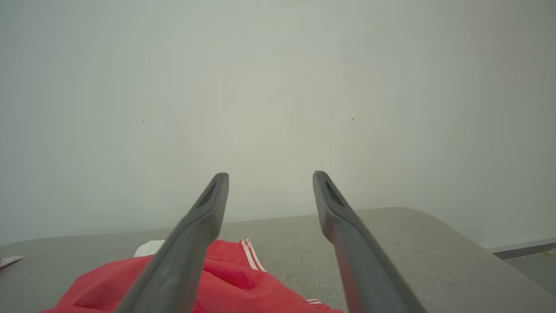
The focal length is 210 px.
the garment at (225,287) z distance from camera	21 cm
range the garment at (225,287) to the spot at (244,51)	54 cm
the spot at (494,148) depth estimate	63 cm
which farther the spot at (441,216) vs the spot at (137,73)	the spot at (441,216)
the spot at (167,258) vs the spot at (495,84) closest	the spot at (167,258)
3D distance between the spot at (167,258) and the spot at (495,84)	88 cm
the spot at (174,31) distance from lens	52 cm
